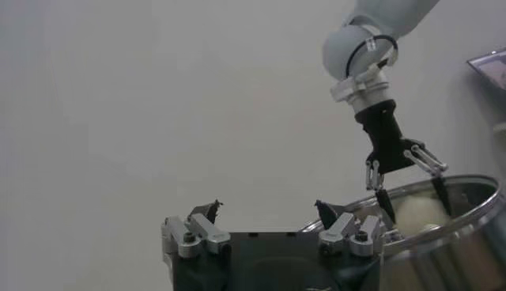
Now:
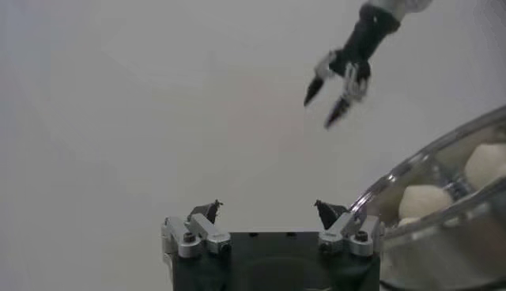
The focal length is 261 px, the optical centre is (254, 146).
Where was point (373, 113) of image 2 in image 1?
[342, 152]
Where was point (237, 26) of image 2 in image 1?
[244, 34]
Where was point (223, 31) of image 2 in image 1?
[229, 34]
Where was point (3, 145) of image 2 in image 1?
out of view
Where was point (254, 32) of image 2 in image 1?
[258, 45]
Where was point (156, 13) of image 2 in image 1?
out of view
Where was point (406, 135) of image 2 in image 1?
[365, 180]
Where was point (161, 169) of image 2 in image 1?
[130, 146]
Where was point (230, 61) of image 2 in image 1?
[228, 64]
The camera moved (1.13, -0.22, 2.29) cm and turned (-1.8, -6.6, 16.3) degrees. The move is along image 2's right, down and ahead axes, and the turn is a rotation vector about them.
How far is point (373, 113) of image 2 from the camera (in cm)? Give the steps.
In image 1: (342, 152)
Lens distortion: small
Without the rotation = (342, 152) rotated by (1.8, 6.6, -16.3) degrees = (374, 113)
Disparity in x = 374 - 373 = 1 px, too small to triangulate
Depth: about 71.7 cm
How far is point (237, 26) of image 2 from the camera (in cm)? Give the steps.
In image 1: (244, 34)
Lens distortion: small
Without the rotation = (244, 34) rotated by (1.8, 6.6, -16.3) degrees = (241, 28)
Disparity in x = 241 - 237 = 4 px, too small to triangulate
Depth: about 75.5 cm
